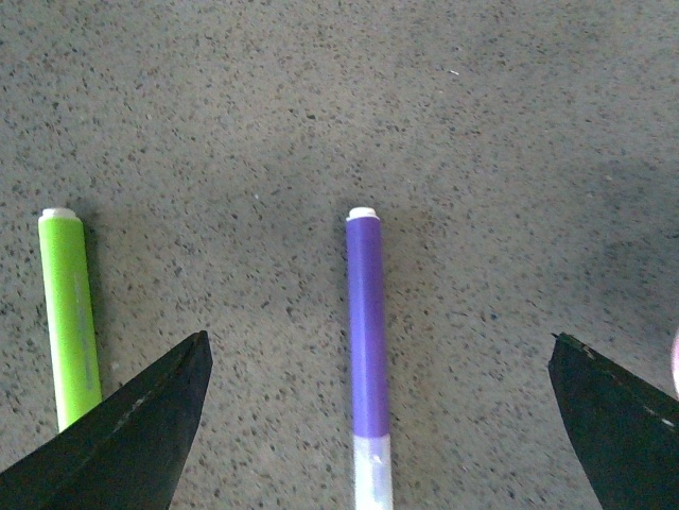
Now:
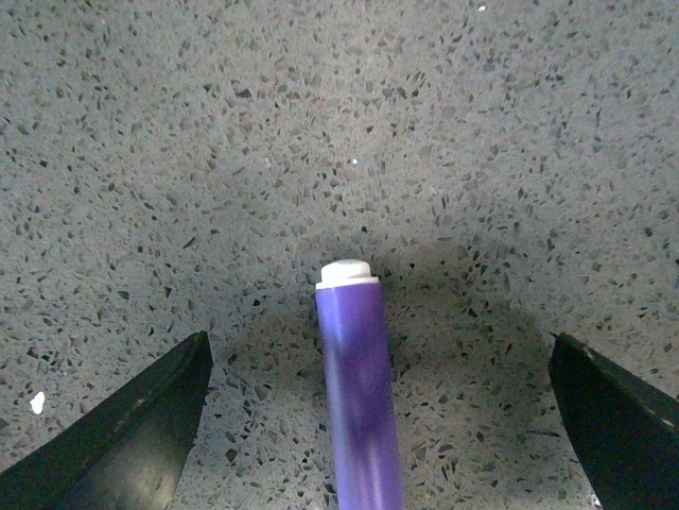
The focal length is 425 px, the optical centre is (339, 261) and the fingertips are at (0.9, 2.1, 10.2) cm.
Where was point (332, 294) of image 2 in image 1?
[356, 222]
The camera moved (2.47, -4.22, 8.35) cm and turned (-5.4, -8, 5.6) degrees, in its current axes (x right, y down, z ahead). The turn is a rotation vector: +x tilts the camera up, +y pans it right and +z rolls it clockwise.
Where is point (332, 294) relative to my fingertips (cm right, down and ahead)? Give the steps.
Match in image 1: (356, 222)
Lens distortion: small
With the camera's turn undone = (356, 222) rotated by (5.4, 8, -5.6) degrees = (411, 176)
Disparity in y = 176 - 294 = -118 px
Pixels from centre = 176 - 261 = -85 px
Depth = (focal length * move down - pixels from centre * move ahead) / disparity = (425 * (-4.22) - (-85) * 8.35) / (-118) = (-1793.5 - (-709.75)) / (-118) = -1083.75 / (-118) = 9.2 cm
Right of the camera = (x - centre x) * depth / focal length = (332 - 339) * 9.2 / 425 = -0.2 cm
Down from the camera = (y - centre y) * depth / focal length = (294 - 261) * 9.2 / 425 = 0.7 cm
Offset = (right, down, depth) - fingertips = (-0.2, 0.7, 9.2) - (0.9, 2.1, 10.2) = (-1.1, -1.4, -1.0) cm
Between the fingers? maybe
